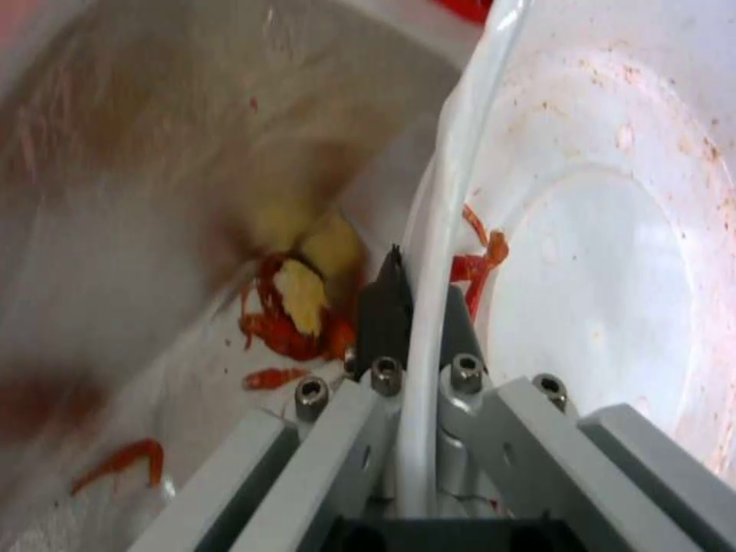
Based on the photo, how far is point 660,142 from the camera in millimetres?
167

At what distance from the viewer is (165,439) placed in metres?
0.31

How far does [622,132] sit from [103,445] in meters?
0.37

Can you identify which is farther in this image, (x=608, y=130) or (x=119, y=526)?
(x=119, y=526)

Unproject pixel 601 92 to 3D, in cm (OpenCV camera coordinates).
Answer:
(10.3, -6.1, 16.3)

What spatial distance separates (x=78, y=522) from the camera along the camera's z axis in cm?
27.5

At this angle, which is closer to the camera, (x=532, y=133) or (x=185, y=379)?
(x=532, y=133)

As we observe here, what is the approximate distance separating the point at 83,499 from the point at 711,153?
16.64 inches

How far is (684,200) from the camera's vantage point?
17.3 centimetres

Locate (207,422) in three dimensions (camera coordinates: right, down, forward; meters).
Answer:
(-0.141, 0.097, 0.326)

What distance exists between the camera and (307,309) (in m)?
0.37

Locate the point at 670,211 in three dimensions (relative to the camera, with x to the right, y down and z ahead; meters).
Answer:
(0.142, -0.023, 0.173)

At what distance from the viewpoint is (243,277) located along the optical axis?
35.9 centimetres

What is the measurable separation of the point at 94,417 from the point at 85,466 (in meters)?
0.03

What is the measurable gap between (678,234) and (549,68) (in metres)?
0.09

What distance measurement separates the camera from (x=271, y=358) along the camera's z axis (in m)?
0.36

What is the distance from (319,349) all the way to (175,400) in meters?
0.13

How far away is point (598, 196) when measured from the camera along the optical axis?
0.17 m

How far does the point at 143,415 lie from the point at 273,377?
4.21 inches

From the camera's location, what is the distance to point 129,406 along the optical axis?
11.84 inches
